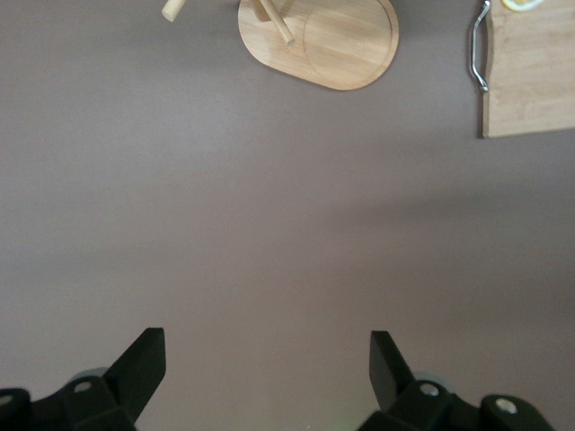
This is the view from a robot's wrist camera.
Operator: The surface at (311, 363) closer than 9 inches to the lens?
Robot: nope
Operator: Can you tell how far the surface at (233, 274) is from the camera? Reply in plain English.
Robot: The depth is 22.2 inches.
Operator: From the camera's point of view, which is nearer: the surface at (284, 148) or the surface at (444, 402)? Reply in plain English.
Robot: The surface at (444, 402) is the nearer one.
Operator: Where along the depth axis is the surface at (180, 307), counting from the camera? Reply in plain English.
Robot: About 22.9 inches.
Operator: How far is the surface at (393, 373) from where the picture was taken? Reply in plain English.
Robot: I'd say 4.6 inches.
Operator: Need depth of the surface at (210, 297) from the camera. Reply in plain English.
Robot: Its depth is about 22.7 inches.
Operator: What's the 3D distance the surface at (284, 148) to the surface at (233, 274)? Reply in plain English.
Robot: The distance is about 8.5 inches.
